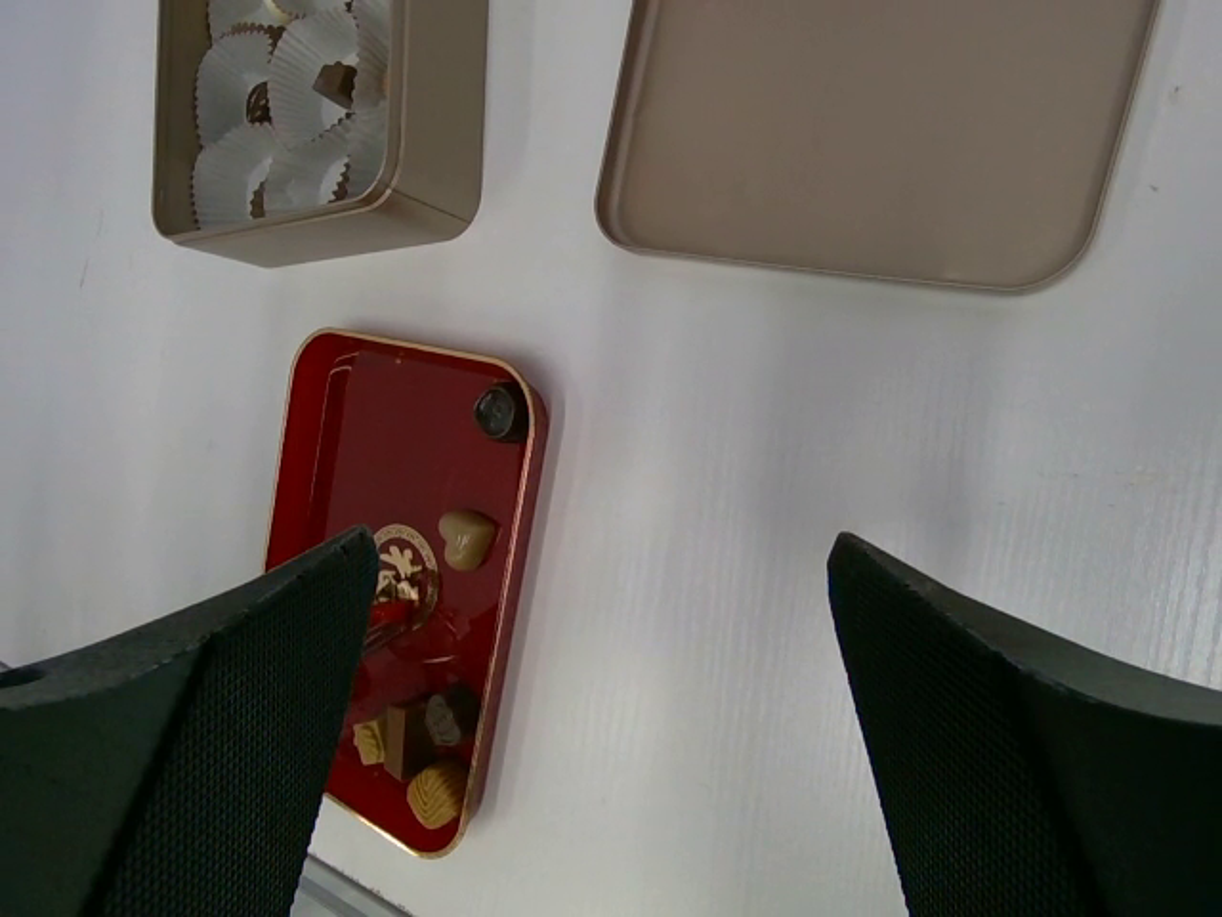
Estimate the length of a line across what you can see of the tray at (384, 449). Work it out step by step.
True size: about 23.6 cm
Opposite edges: (348, 808), (429, 349)
Size in the image = sqrt((429 - 348)^2 + (808 - 349)^2) = 466 px
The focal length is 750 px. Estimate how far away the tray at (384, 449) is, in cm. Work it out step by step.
Distance = focal length * true size / size in the image = 750 * 23.6 / 466 = 38.0 cm
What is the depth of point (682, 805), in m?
0.306
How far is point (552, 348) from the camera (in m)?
0.341
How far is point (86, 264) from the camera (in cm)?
55.4
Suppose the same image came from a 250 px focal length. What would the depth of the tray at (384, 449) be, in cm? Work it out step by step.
Distance = focal length * true size / size in the image = 250 * 23.6 / 466 = 12.7 cm
